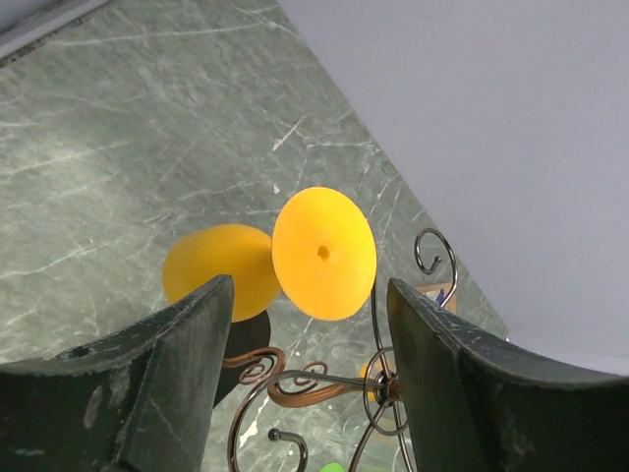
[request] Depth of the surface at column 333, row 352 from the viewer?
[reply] Approximately 25.4 inches.
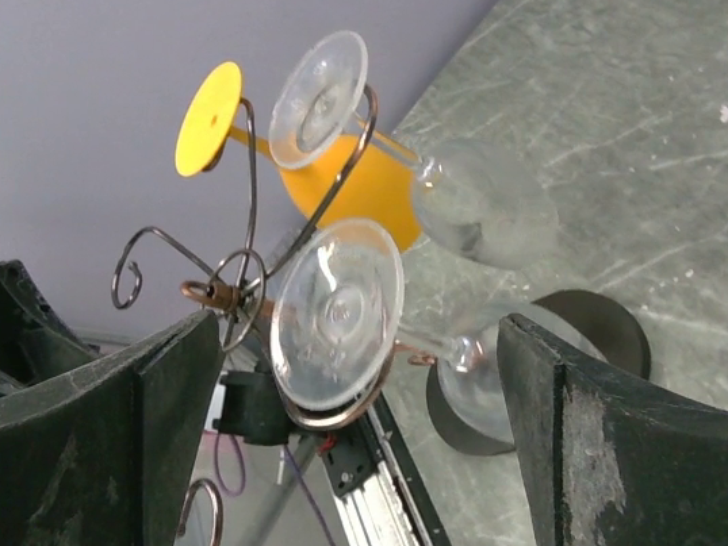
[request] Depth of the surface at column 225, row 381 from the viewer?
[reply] Approximately 22.4 inches.
